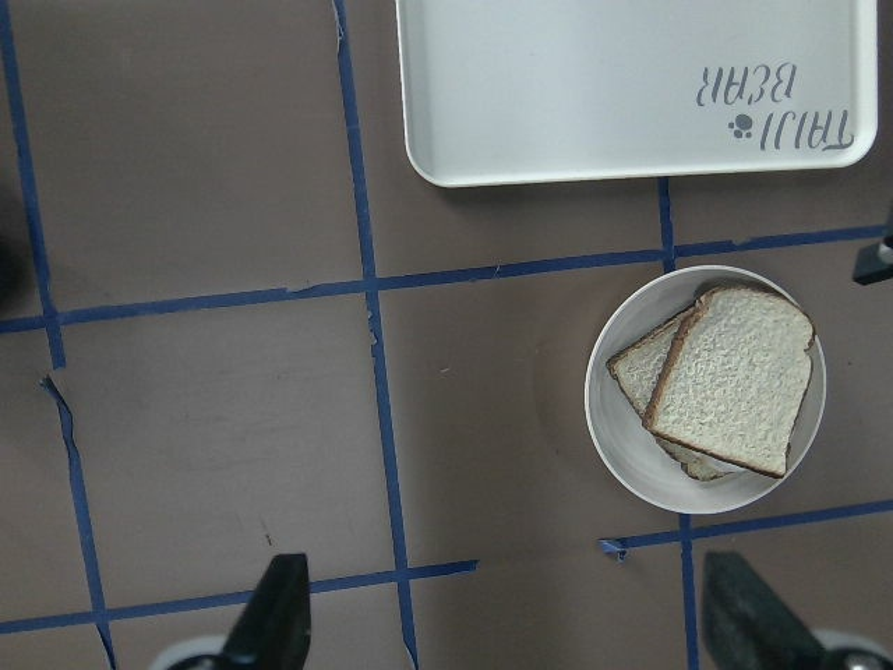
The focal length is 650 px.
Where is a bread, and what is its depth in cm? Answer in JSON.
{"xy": [730, 390], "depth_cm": 50.5}
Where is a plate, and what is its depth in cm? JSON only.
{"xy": [631, 454], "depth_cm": 53.1}
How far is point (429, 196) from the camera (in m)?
0.505
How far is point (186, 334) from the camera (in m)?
0.499
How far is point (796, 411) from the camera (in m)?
0.499
